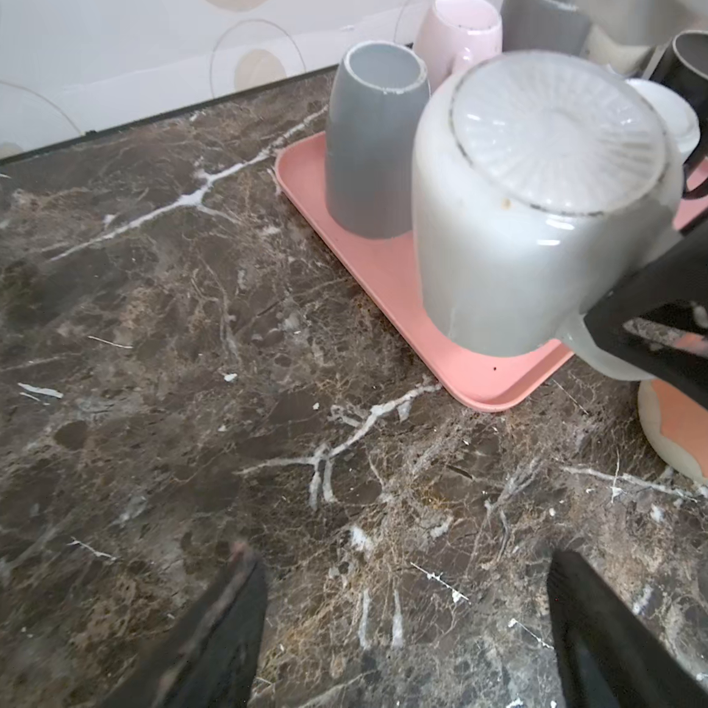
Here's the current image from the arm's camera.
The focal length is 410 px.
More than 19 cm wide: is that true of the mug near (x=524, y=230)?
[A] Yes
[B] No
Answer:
[B]
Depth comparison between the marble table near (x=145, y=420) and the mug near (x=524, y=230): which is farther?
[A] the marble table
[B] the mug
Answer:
[A]
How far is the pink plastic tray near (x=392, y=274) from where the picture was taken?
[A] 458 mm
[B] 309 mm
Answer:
[B]
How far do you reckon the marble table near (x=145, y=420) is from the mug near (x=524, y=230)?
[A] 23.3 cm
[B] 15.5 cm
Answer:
[A]
